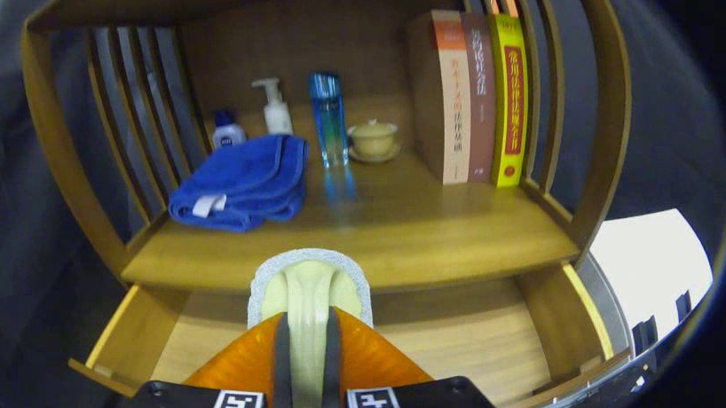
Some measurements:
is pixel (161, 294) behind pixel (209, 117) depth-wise Nope
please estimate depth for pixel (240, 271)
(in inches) Estimated at 11.2 inches.
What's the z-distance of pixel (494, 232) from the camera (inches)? I'd estimate 12.5 inches.
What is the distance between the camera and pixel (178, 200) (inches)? 13.4 inches, roughly.
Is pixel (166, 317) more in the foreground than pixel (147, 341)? Nope
